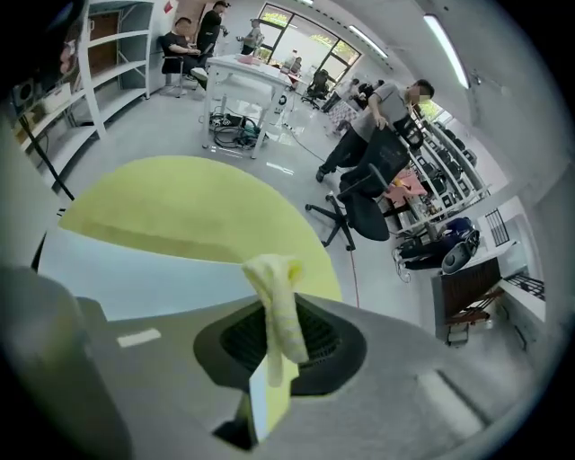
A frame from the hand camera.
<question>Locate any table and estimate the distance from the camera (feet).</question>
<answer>(179, 211), 0.6 ft</answer>
